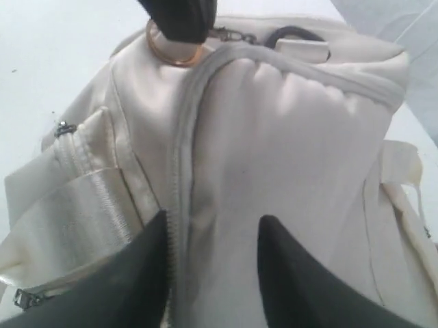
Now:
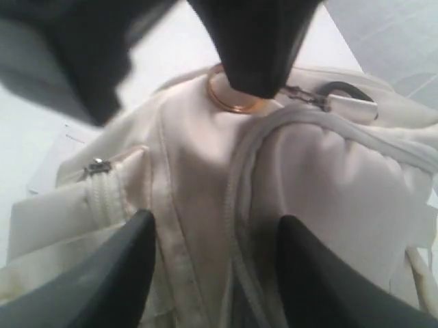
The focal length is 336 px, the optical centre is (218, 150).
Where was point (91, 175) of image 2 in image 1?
[58, 137]
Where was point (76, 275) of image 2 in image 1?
on the gripper
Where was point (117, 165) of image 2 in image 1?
[79, 125]
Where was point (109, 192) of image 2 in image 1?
[75, 148]
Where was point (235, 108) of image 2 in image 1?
[178, 61]
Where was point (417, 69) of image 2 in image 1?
[399, 12]
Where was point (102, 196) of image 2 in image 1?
[69, 152]
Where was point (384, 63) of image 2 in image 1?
[367, 11]
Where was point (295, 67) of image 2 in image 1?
[243, 18]
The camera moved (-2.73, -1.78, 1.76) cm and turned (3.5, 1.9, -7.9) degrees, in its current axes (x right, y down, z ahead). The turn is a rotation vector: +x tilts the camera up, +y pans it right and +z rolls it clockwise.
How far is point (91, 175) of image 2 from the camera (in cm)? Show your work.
In image 1: (58, 137)
Lens distortion: small
With the camera's turn undone = (58, 137) rotated by (-3.5, -1.9, 7.9) degrees = (47, 134)
Shift in x = 47 - 91 = -44 px
Pixels from centre = 47 - 218 = -171 px
Depth = (focal length × move right - pixels from centre × move ahead) / shift = (336 × (-2.73) - (-171) × 1.76) / (-44) = (-917.28 - (-300.96)) / (-44) = -616.32 / (-44) = 14.0 cm
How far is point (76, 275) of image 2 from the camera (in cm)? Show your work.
In image 1: it moves with the camera, so can't triangulate
Depth by eye ≈ 7.5 cm
